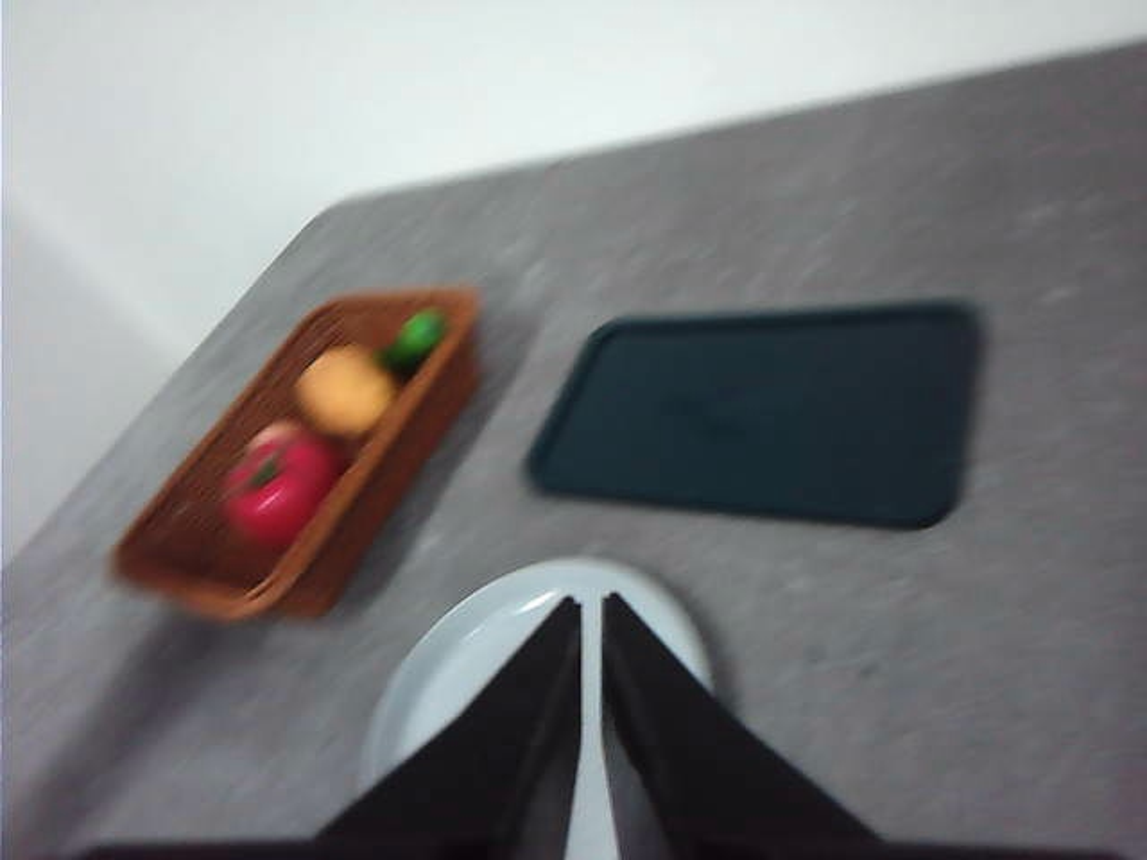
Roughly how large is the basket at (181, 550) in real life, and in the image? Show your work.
Real size ≈ 28.4 cm
Edge pixels: (195, 610), (455, 288)
Size in pixels = √((455 − 195)² + (610 − 288)²) = 414 px
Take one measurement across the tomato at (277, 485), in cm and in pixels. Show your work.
Real size ≈ 8.1 cm
Edge pixels: (242, 533), (315, 435)
Size in pixels = √((315 − 242)² + (533 − 435)²) = 122 px
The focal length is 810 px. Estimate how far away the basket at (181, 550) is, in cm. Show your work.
Depth = focal length × real size ÷ size in pixels = 810 × 28.4 ÷ 414 = 55.6 cm
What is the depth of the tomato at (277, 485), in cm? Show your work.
Depth = focal length × real size ÷ size in pixels = 810 × 8.1 ÷ 122 = 53.8 cm
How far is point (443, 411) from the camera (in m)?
0.60
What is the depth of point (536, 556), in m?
0.49
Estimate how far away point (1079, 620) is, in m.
0.34
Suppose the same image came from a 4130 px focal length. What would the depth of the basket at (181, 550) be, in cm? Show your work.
Depth = focal length × real size ÷ size in pixels = 4130 × 28.4 ÷ 414 = 283.3 cm
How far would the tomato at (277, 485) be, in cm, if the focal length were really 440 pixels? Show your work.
Depth = focal length × real size ÷ size in pixels = 440 × 8.1 ÷ 122 = 29.2 cm
